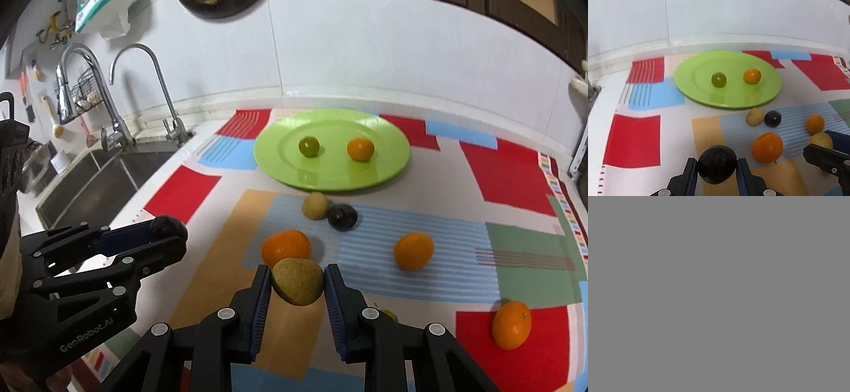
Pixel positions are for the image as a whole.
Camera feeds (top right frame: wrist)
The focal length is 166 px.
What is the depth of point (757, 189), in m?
0.082
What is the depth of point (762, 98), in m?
0.272
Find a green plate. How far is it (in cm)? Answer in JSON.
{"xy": [691, 89], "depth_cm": 28.6}
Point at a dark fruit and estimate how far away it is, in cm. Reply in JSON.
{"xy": [716, 164], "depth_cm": 10.8}
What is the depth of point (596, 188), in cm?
16.3
